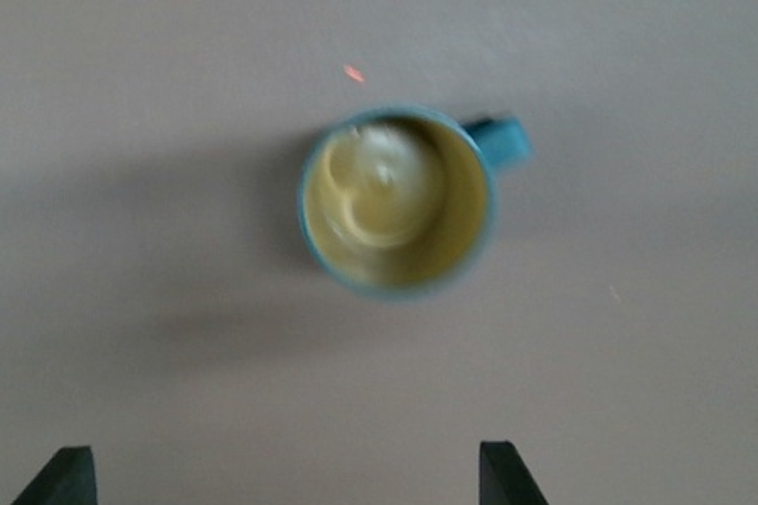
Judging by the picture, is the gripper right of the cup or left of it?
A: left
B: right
A
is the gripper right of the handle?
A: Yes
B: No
B
